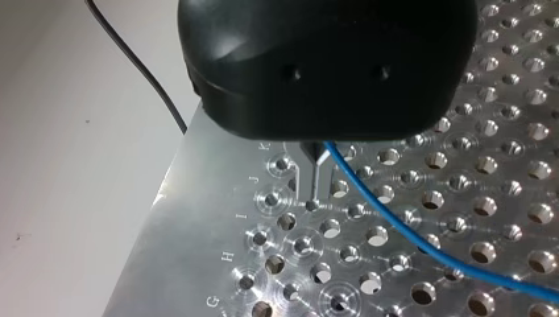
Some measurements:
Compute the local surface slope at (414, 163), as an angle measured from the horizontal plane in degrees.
0 degrees.
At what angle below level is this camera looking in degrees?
55 degrees.
